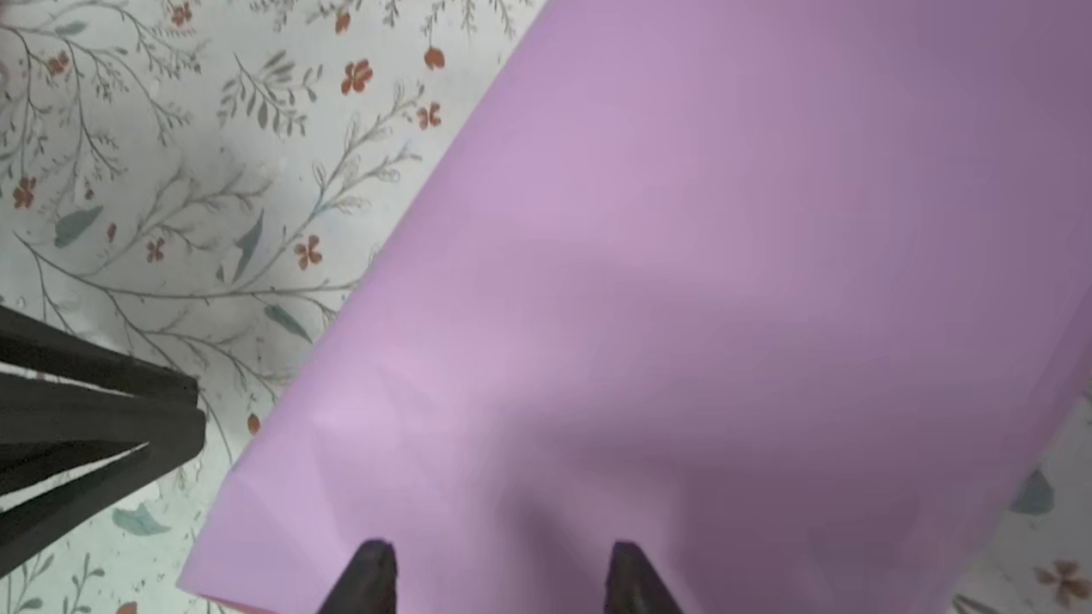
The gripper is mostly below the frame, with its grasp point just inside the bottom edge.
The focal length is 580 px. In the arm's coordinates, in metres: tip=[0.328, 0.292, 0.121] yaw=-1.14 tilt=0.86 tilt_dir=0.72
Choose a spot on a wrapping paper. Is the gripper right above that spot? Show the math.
Wrapping paper: at (926, 79)
Spot straight below the gripper: (543, 558)
Offset right in the picture ~ 0.084 m
Offset up in the picture ~ 0.087 m
Picture right, in the arm's axes = (cos(yaw), sin(yaw)) = (cos(-1.14), sin(-1.14)) = (0.418, -0.909)
Picture up, in the arm's axes = (-sin(yaw), cos(yaw)) = (0.909, 0.418)
Move = offset right * picture right + offset up * picture up = 0.084 * (0.418, -0.909) + 0.087 * (0.909, 0.418) = (0.114, -0.040) m
Goal = tip + move = (0.328, 0.292) + (0.114, -0.040) = (0.442, 0.252) m
Length of the move = sqrt(0.114**2 + (-0.040)**2) = 0.121 m
Lined up (within 0.02 m)? 0.121 >= 0.02, so no
